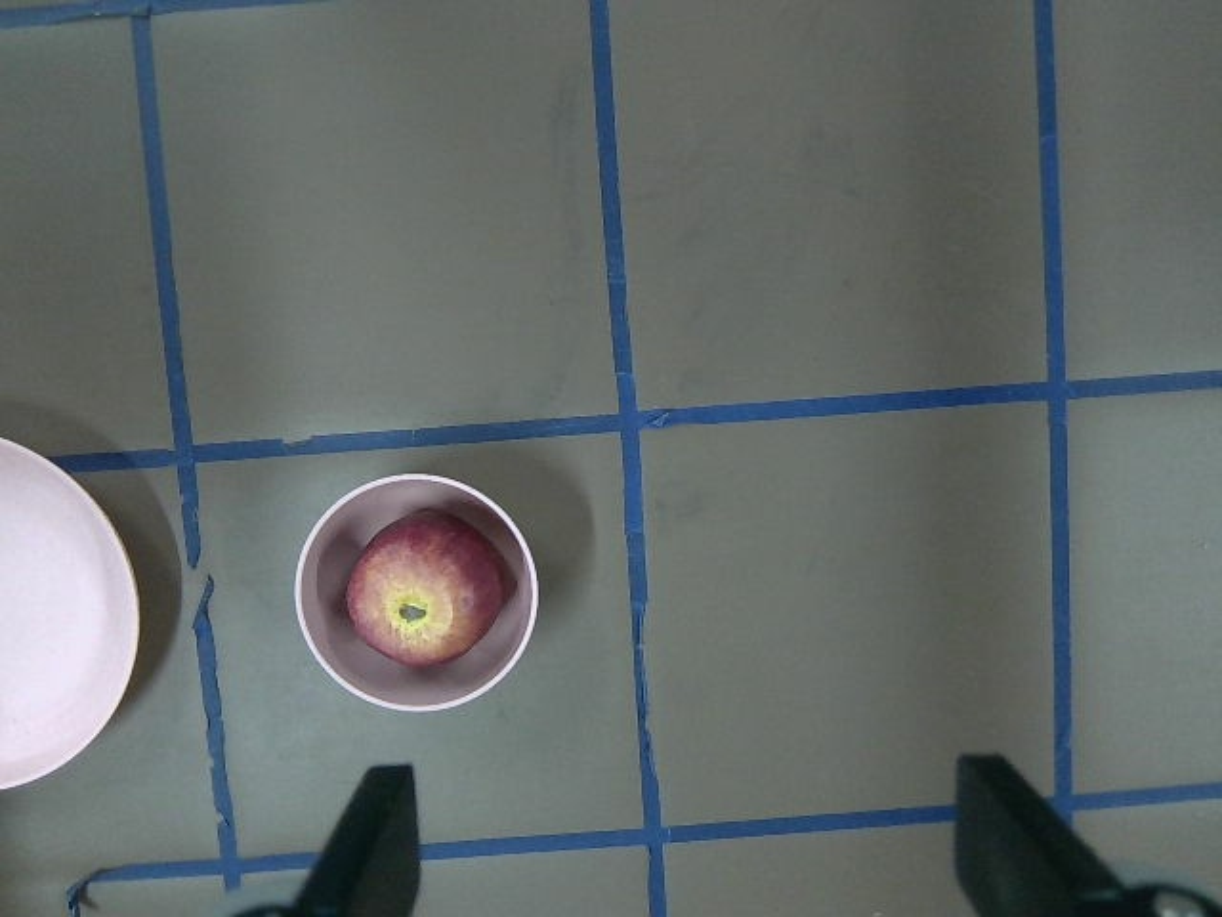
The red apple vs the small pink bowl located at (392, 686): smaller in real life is the red apple.
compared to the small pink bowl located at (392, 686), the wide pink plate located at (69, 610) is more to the left in this shot.
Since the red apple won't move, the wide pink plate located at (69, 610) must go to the right in the image to meet it.
